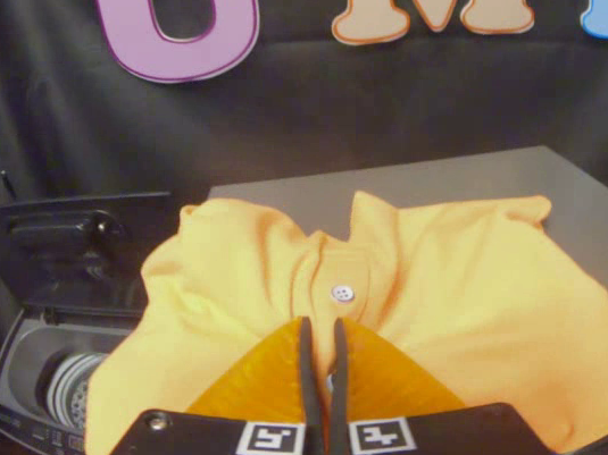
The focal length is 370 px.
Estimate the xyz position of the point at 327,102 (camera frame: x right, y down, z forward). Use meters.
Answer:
(0.032, -0.200, 0.496)

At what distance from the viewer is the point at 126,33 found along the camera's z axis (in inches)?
16.42

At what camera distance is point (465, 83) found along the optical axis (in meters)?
0.478

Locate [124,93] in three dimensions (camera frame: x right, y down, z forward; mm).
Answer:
(-274, -218, 478)

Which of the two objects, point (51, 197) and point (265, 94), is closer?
point (265, 94)

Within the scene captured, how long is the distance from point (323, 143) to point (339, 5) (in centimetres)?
23.2

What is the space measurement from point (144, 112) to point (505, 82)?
56.0 cm

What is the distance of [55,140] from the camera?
1.707 ft

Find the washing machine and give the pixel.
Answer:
[30,387]

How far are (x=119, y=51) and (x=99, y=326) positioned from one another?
0.481 metres

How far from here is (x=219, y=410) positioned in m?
0.089

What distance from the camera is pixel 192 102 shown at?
49.1cm

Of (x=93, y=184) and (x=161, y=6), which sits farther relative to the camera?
(x=93, y=184)

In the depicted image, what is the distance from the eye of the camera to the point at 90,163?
54.9cm

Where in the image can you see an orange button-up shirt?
[456,309]

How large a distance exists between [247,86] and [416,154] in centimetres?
28.6

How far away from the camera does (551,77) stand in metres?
0.467

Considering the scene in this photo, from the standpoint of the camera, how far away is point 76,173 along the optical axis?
559mm

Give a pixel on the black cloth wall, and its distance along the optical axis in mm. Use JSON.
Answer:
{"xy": [319, 104], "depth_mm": 498}
